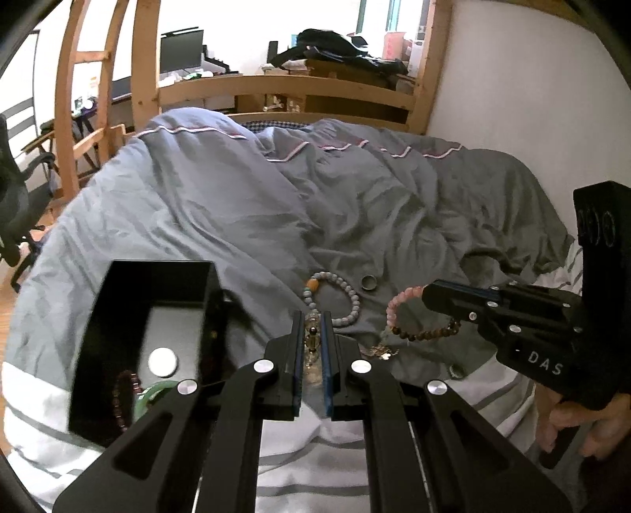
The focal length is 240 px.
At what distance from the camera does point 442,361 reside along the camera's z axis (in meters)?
0.228

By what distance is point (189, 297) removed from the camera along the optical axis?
23.3cm

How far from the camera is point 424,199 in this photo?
42.5 centimetres

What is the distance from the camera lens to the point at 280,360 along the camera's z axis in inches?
3.34

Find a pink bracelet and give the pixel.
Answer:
(418, 316)

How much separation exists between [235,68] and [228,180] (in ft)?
5.838

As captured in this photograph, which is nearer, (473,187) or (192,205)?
(192,205)

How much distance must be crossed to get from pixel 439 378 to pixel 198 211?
0.357 meters

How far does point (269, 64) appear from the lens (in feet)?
4.235

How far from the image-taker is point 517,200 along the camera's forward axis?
452 millimetres

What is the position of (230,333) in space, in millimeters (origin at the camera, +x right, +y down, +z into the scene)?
(-78, 66, 214)

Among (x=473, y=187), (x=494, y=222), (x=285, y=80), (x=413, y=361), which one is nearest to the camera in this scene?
(x=413, y=361)

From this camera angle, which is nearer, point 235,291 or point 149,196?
point 235,291

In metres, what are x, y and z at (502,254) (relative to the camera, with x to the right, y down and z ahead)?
(0.313, -0.014, 0.315)

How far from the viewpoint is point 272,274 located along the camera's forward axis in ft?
0.840

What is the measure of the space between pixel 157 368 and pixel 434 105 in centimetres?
124.6

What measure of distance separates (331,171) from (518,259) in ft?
1.378

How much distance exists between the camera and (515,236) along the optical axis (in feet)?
1.365
